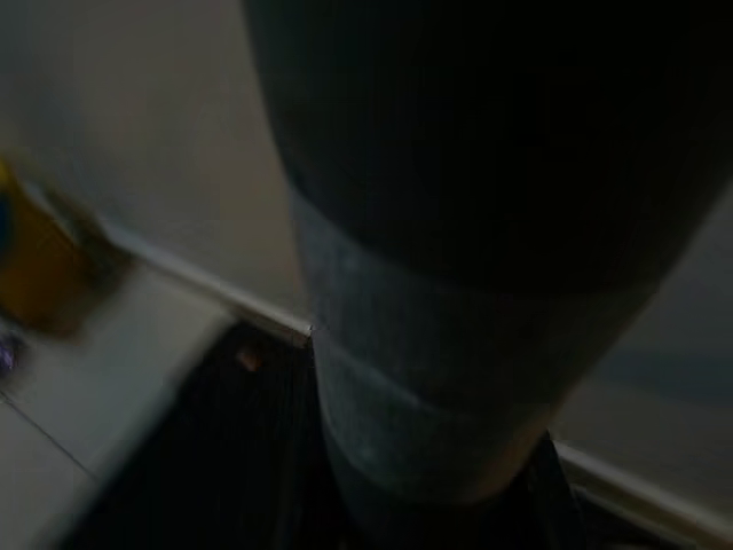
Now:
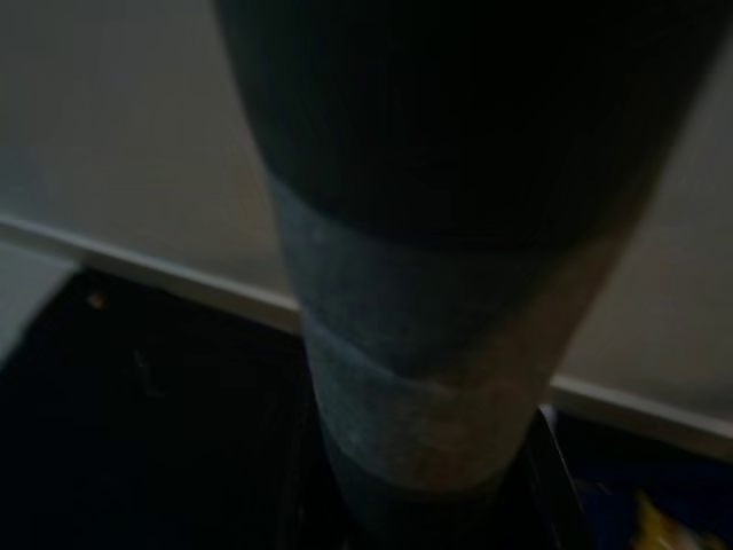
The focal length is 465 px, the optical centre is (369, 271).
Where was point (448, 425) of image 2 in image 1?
on the gripper
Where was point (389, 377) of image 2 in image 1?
on the gripper
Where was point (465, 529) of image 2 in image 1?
on the gripper
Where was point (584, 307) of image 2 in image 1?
on the gripper
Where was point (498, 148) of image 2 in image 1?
moved
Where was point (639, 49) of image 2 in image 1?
on the gripper
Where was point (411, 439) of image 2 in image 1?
on the gripper
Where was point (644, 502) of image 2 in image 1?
out of view
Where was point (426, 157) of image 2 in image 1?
moved
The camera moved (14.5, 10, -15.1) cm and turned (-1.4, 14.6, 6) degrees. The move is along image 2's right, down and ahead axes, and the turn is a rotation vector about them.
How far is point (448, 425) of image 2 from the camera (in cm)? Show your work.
Match in image 1: it moves with the camera, so can't triangulate
Estimated depth ≈ 5.1 cm
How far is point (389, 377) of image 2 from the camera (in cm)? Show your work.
Match in image 1: it moves with the camera, so can't triangulate
Estimated depth ≈ 4.9 cm
